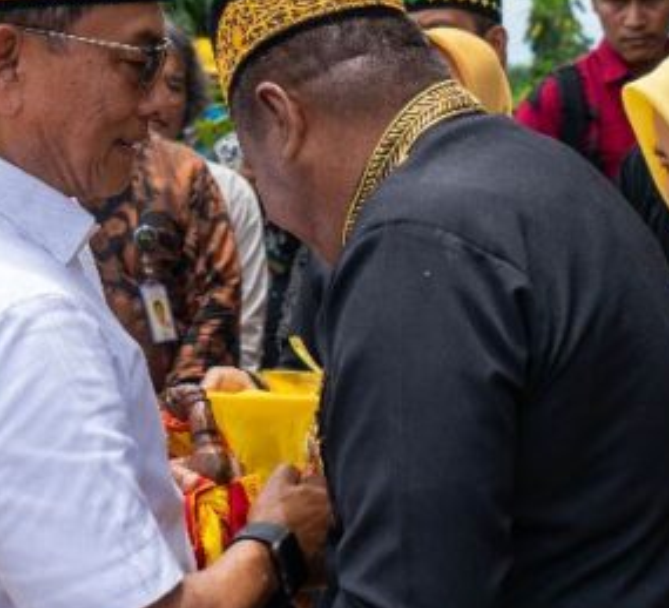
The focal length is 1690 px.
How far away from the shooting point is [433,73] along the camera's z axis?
210 centimetres

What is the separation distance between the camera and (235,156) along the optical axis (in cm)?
588

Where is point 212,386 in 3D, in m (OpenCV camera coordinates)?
(-0.21, 0.14, 2.90)

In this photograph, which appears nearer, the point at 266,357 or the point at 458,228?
the point at 458,228

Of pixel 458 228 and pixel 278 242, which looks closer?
pixel 458 228

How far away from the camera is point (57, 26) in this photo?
1992 mm

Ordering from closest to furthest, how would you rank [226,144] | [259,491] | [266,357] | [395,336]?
1. [395,336]
2. [259,491]
3. [266,357]
4. [226,144]

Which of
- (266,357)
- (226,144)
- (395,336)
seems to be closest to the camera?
(395,336)

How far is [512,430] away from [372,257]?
24 centimetres

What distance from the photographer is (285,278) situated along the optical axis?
16.5 feet

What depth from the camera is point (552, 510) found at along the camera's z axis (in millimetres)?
1875

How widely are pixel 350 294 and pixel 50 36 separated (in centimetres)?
49

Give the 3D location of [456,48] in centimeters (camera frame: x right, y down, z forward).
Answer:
(29, -62, 406)

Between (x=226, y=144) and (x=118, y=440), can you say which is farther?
(x=226, y=144)

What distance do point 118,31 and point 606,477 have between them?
0.78 meters

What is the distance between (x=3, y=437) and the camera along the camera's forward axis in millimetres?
1810

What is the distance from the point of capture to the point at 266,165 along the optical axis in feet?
7.04

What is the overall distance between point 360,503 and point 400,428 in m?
0.10

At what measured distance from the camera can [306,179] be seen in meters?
2.09

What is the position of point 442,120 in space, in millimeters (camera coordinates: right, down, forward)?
(129, -219, 2018)

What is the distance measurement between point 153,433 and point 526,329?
1.69ft

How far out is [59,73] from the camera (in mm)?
2005

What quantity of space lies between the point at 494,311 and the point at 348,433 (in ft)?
0.67
